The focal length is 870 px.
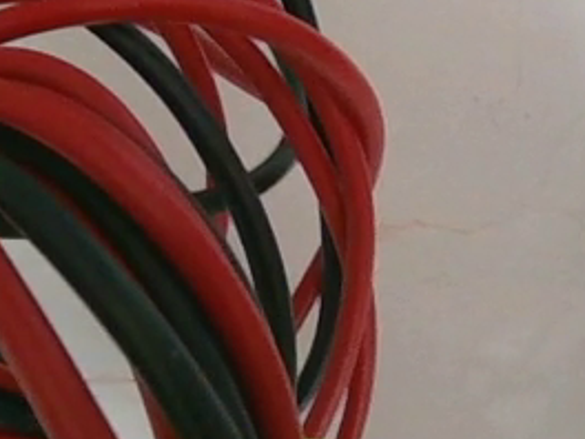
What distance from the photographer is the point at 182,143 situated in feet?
0.709

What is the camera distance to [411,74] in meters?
0.228

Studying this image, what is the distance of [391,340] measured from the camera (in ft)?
0.708

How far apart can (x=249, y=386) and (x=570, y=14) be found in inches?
8.00

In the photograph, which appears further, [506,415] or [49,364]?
[506,415]

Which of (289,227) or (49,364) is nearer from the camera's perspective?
(49,364)

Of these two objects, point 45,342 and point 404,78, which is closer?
point 45,342

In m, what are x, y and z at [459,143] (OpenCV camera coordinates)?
(0.043, -0.020, 0.227)

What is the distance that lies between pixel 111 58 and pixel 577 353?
138 mm

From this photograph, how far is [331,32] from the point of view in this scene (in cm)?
22.6

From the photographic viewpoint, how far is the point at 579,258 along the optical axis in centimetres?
22.7

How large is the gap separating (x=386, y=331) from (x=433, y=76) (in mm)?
67

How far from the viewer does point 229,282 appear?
2.43 inches

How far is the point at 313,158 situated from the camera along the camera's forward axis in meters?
0.102

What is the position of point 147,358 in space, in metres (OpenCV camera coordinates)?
(-0.009, 0.009, 0.056)

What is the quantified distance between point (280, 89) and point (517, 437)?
0.478ft

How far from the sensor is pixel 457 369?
8.55 inches

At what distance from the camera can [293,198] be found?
21.7 cm

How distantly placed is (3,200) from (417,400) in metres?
0.168

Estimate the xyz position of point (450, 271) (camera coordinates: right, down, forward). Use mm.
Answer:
(39, 13, 221)
